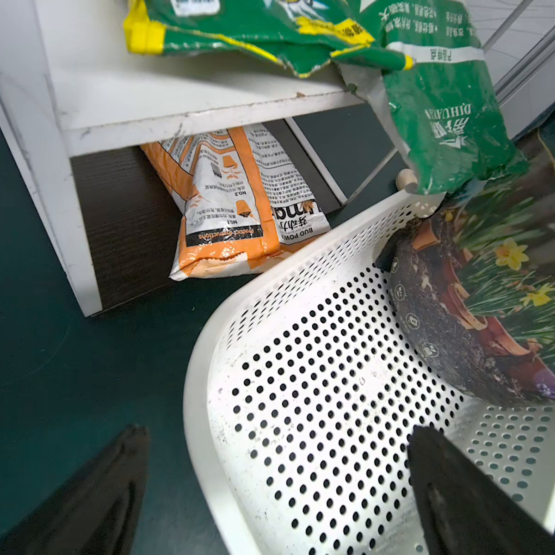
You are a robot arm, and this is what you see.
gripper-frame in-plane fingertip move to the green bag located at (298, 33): 0.3 inches to the right; 4.2 inches up
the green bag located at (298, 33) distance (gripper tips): 4.9 inches
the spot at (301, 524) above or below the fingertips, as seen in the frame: below
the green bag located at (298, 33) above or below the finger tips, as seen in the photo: above
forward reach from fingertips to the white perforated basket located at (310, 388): 5.4 inches
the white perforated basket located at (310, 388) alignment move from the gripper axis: 1.1 inches to the right; 4.8 inches down
